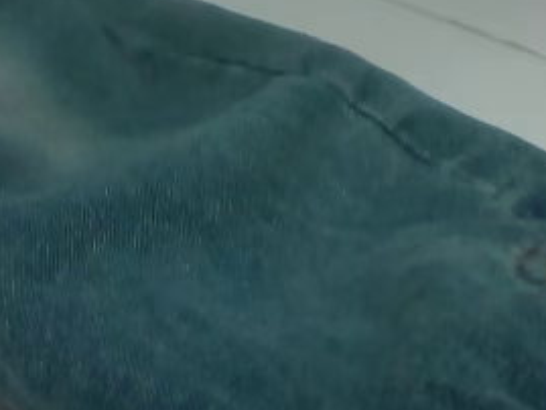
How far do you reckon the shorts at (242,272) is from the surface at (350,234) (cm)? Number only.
3.8
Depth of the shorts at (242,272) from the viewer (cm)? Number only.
30.7
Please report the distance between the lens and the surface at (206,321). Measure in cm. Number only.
28.4
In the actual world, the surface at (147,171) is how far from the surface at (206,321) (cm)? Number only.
6.1
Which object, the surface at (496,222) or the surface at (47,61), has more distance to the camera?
surface at (47,61)
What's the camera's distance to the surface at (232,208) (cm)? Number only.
32.9
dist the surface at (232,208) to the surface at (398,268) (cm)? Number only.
5.2
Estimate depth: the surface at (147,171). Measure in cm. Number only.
32.9
